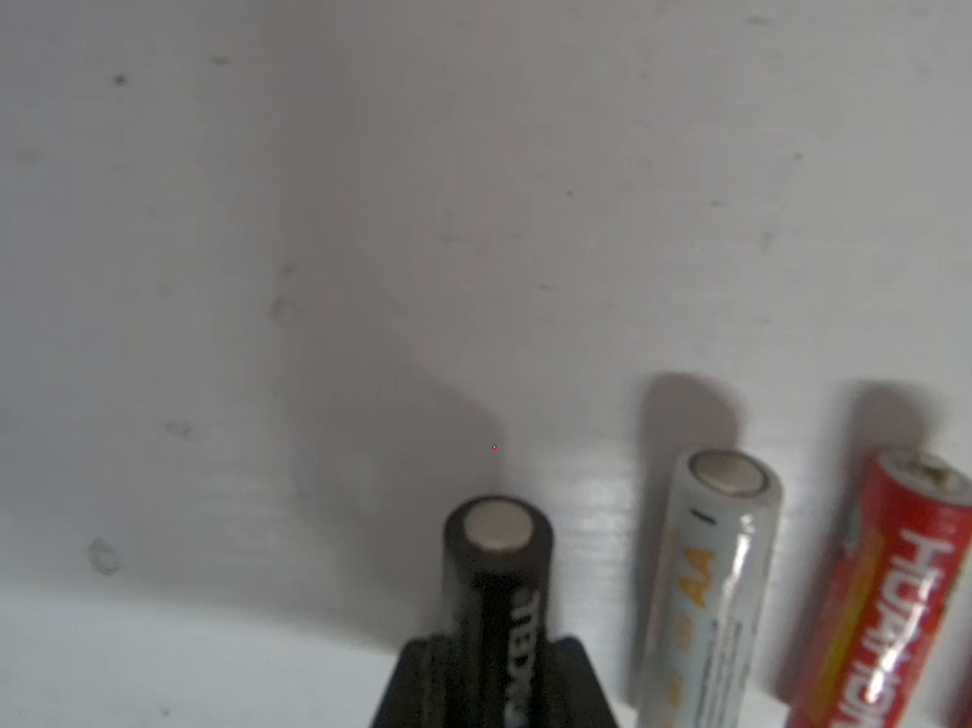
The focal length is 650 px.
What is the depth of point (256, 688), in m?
0.10
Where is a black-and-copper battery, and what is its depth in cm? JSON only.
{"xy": [496, 535], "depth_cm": 7.9}
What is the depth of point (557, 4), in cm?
7.3
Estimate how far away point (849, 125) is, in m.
0.08
